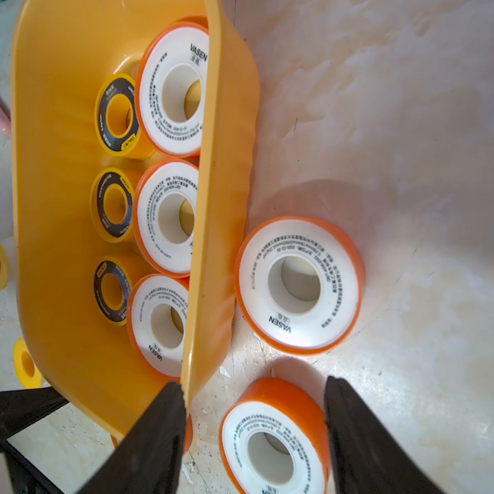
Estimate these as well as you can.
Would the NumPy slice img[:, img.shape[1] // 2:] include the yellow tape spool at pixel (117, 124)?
no
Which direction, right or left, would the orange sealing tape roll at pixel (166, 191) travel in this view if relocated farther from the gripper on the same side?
left
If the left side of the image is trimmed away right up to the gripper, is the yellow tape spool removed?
yes
